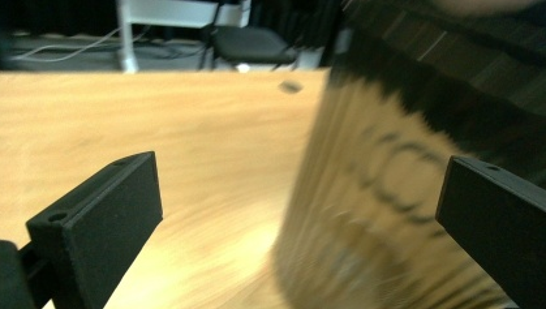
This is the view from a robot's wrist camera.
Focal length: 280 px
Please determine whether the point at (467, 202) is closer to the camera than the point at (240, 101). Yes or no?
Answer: yes
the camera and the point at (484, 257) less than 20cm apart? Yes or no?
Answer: yes
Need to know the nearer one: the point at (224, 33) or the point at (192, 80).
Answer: the point at (192, 80)
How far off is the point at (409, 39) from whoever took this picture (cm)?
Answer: approx. 14cm
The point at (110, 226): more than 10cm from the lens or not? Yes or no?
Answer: no
